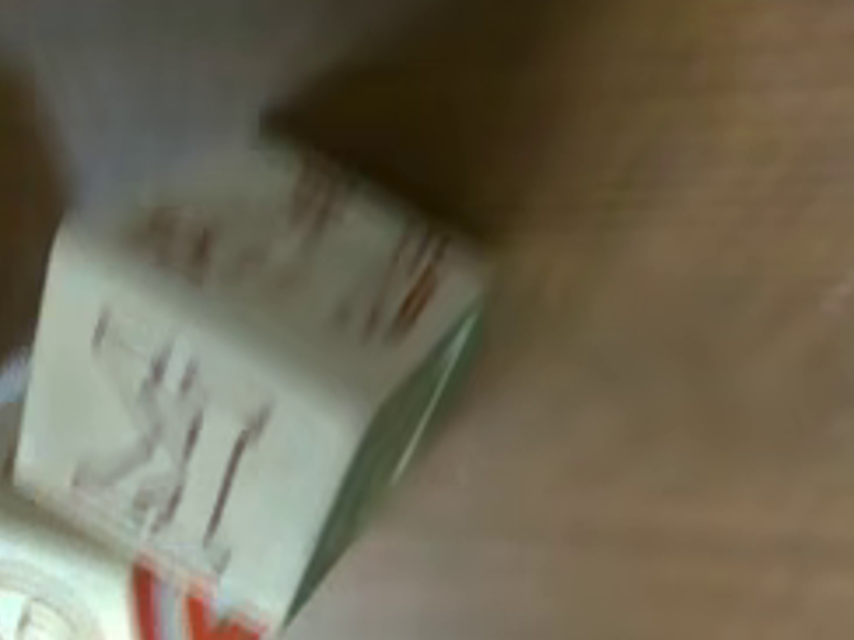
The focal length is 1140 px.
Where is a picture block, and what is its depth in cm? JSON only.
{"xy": [253, 340], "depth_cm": 9.2}
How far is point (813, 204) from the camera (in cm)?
10.0
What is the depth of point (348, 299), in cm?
10.0
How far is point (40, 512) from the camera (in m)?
0.113
